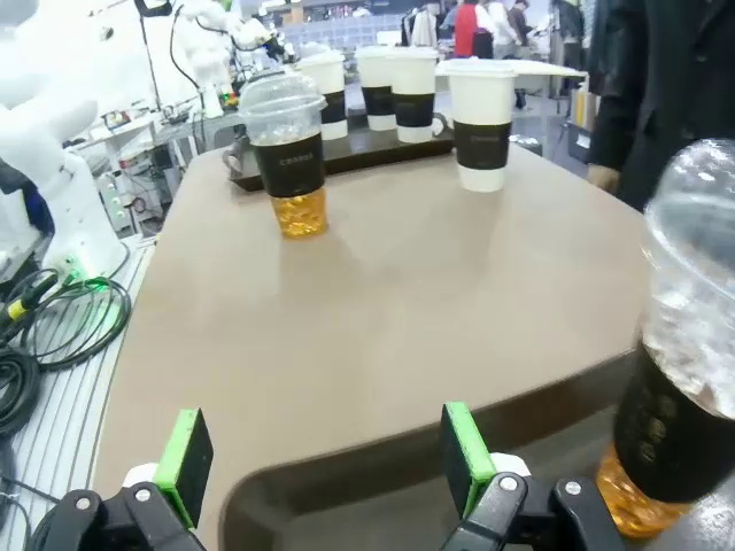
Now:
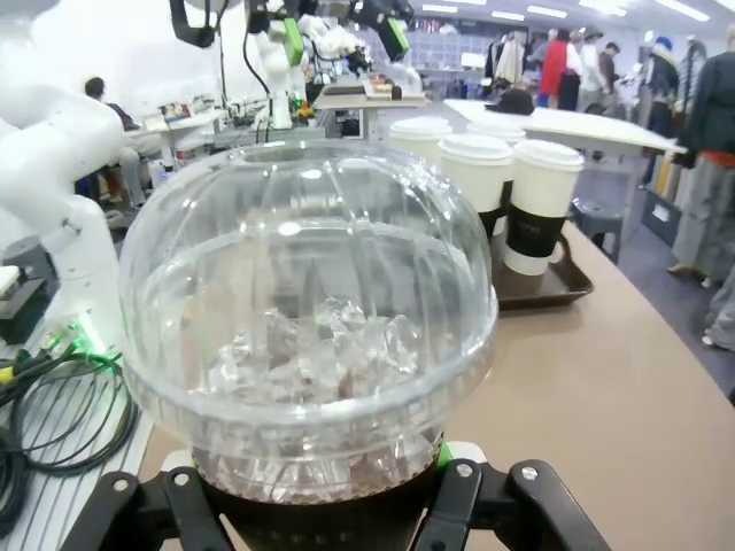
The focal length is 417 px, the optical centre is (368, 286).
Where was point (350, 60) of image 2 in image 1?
[268, 47]
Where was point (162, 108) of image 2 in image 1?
[104, 117]
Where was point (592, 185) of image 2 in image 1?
[520, 128]
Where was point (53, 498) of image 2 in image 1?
[64, 386]
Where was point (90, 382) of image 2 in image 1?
[87, 302]
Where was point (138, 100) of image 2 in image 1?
hidden
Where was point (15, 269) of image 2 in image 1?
[4, 252]
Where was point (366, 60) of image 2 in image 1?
[282, 45]
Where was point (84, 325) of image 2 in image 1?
[79, 256]
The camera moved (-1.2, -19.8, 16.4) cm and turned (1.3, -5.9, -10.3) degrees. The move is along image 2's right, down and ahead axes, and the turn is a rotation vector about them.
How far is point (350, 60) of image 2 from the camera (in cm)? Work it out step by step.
Match in image 1: (268, 47)
Lens distortion: too large to triangulate
Depth ≈ 214.2 cm
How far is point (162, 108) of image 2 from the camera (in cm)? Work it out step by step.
Match in image 1: (104, 117)
Lens distortion: too large to triangulate
Depth ≈ 185.7 cm
